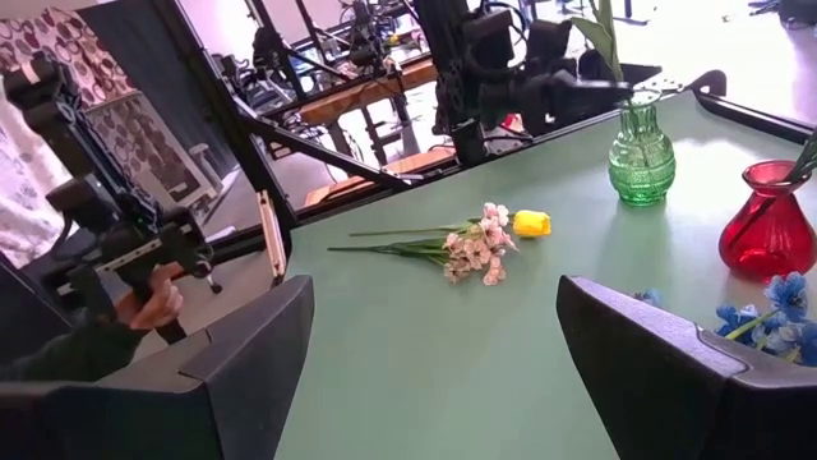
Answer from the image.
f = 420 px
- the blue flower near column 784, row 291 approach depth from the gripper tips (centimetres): 12.6
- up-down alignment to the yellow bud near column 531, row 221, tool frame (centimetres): 12.2 down
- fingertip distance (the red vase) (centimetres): 39.2
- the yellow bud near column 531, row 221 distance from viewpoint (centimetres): 52.1
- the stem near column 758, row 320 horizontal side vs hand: right
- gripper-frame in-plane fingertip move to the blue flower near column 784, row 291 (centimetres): 21.9 right and 7.0 down
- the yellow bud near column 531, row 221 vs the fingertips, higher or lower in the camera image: higher
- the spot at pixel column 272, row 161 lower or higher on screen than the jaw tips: higher
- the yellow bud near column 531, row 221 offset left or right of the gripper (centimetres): 14.5 right
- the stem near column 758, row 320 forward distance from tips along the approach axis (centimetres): 13.1
